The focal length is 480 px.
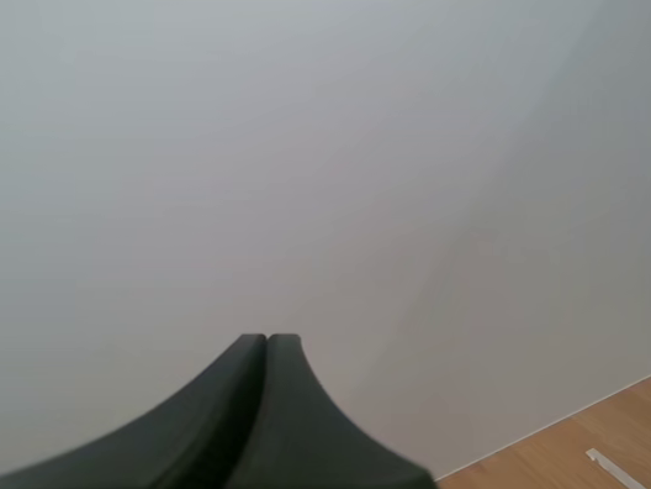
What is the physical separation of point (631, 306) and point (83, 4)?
0.665m

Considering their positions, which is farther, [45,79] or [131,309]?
[131,309]

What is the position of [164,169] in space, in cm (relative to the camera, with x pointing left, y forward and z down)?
(14.7, 43.6, -6.8)

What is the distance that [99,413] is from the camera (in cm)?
47.8

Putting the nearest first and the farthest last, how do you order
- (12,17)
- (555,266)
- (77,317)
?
(12,17) < (77,317) < (555,266)

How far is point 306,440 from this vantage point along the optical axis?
66 millimetres

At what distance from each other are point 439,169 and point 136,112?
296 millimetres

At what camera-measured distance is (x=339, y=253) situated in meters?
0.488

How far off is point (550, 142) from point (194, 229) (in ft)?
1.252

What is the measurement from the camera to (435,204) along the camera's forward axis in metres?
0.498

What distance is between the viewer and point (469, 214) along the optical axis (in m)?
0.508

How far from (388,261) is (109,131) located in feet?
0.966

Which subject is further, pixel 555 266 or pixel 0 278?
pixel 555 266

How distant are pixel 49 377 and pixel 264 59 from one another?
365 millimetres

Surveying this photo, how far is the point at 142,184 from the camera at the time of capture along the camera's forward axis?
435 mm

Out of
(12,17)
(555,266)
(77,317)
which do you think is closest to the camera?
(12,17)

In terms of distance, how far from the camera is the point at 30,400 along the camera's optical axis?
0.461m

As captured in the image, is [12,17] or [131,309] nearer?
[12,17]

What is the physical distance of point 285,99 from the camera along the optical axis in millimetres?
444

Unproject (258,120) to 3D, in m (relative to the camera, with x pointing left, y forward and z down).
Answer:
(0.062, 0.443, -0.115)

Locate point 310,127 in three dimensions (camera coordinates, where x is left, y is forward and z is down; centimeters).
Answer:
(1.5, 45.4, -11.1)

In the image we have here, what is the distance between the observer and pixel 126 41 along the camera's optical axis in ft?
1.331

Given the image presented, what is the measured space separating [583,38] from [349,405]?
46.2 centimetres
